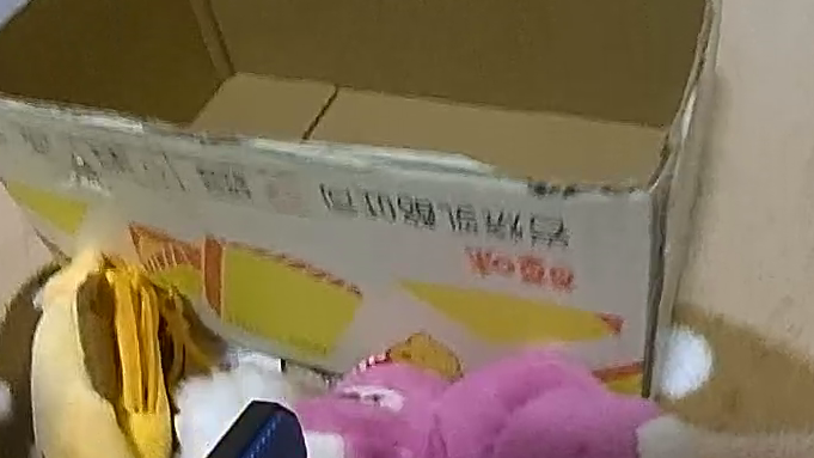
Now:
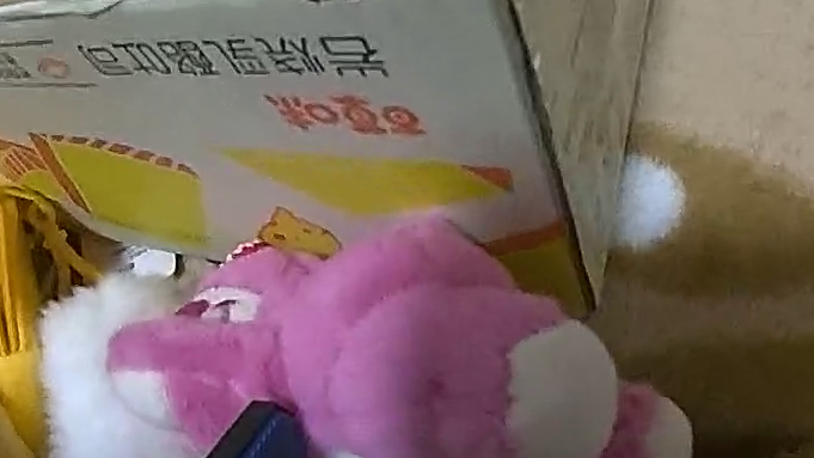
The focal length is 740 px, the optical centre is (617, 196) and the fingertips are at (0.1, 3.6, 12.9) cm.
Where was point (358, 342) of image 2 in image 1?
[519, 421]
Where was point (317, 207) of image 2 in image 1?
[460, 333]
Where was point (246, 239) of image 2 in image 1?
[376, 354]
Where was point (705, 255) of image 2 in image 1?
[727, 402]
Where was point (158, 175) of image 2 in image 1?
[321, 292]
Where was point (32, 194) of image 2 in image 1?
[168, 285]
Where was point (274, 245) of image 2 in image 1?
[403, 360]
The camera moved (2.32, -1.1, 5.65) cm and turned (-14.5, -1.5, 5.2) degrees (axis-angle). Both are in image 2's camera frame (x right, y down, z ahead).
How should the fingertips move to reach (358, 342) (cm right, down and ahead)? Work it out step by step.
Match in image 1: (519, 421)
Lens distortion: large, but it has little effect on this depth
Corrected for the turn = (519, 421) rotated by (14.5, 1.5, -5.2) degrees = (554, 234)
Disparity in x = 554 - 358 = 196 px
Pixels from centre = 554 - 617 = -63 px
Depth = (focal length * move right - pixels from centre * move ahead) / disparity = (740 * 2.32 - (-63) * 5.65) / 196 = (1716.8 - (-355.95)) / 196 = 2072.75 / 196 = 10.6 cm
Right of the camera ~ -3.9 cm
Down from the camera ~ 2.2 cm
Offset = (right, down, depth) - fingertips = (-3.9, 2.2, 10.6) - (0.1, 3.6, 12.9) = (-4.0, -1.4, -2.3) cm
Would the fingertips close on that exact spot? no
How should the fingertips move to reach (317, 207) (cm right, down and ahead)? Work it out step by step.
Match in image 1: (460, 333)
Lens distortion: too large to triangulate
Depth ~ 13.6 cm
Right of the camera ~ -5.9 cm
Down from the camera ~ 0.2 cm
Offset = (right, down, depth) - fingertips = (-5.9, 0.2, 13.6) - (0.1, 3.6, 12.9) = (-6.0, -3.4, 0.7) cm
Would the fingertips close on that exact spot? no
